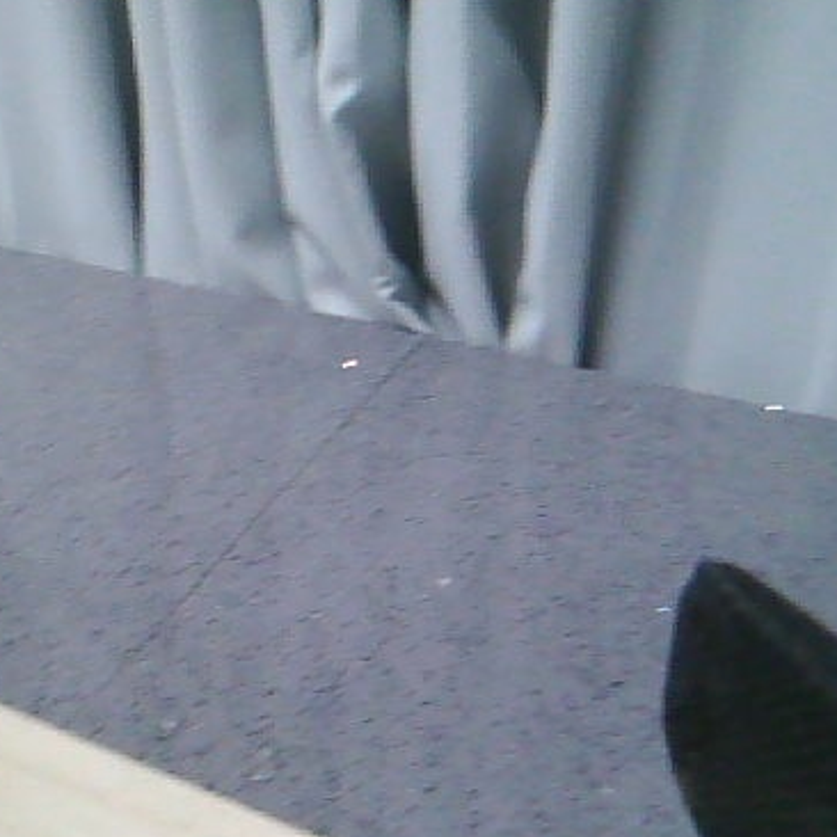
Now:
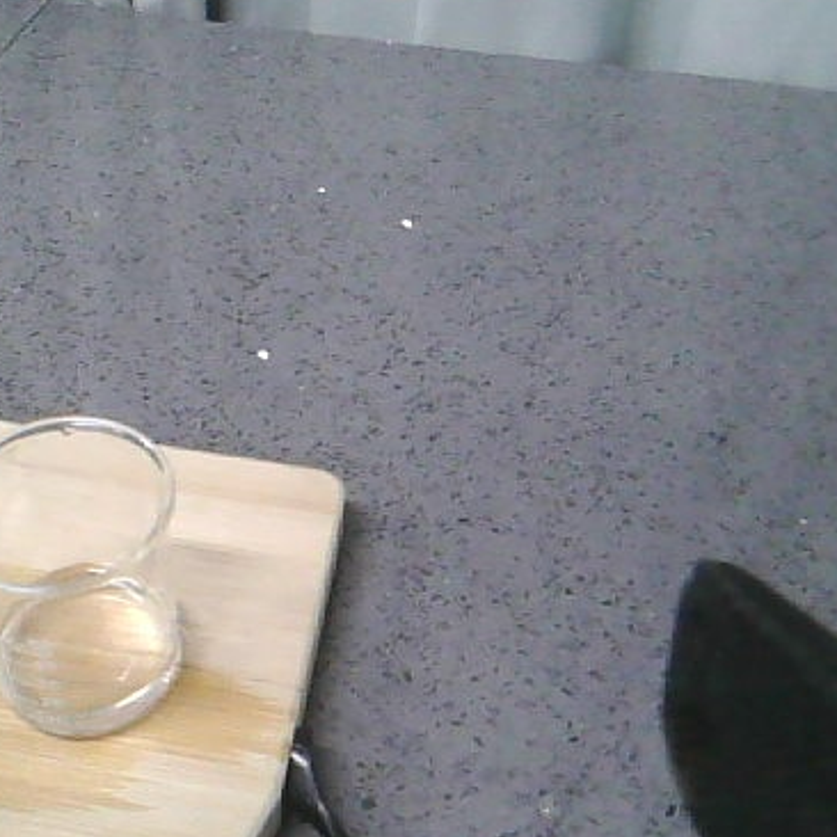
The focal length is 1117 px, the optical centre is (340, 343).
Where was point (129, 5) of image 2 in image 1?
[501, 347]
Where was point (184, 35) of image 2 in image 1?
[551, 382]
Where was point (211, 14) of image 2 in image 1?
[582, 362]
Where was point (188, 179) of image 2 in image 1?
[542, 551]
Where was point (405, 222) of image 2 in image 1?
hidden
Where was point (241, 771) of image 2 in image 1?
out of view
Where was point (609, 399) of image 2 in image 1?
out of view
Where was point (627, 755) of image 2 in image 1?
out of view
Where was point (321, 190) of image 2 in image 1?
hidden
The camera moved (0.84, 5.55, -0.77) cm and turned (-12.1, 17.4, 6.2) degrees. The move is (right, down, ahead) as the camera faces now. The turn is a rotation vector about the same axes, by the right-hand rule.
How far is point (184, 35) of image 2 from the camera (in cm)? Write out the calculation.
In image 1: (551, 382)
Lens distortion: small
Corrected for the turn = (551, 382) rotated by (12.1, -17.4, -6.2) degrees = (199, 139)
Shift in y = 139 - 35 = 104 px
Pixels from centre = 139 - 343 = -204 px
Depth = (focal length * move down - pixels from centre * move ahead) / shift = (1117 * 5.55 - (-204) * (-0.77)) / 104 = (6199.35 - 157.08) / 104 = 6042.27 / 104 = 58.1 cm
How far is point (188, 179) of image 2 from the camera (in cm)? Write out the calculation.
In image 1: (542, 551)
Lens distortion: small
Corrected for the turn = (542, 551) rotated by (12.1, -17.4, -6.2) degrees = (207, 306)
Shift in y = 306 - 179 = 127 px
Pixels from centre = 306 - 343 = -37 px
Depth = (focal length * move down - pixels from centre * move ahead) / shift = (1117 * 5.55 - (-37) * (-0.77)) / 127 = (6199.35 - 28.49) / 127 = 6170.86 / 127 = 48.6 cm
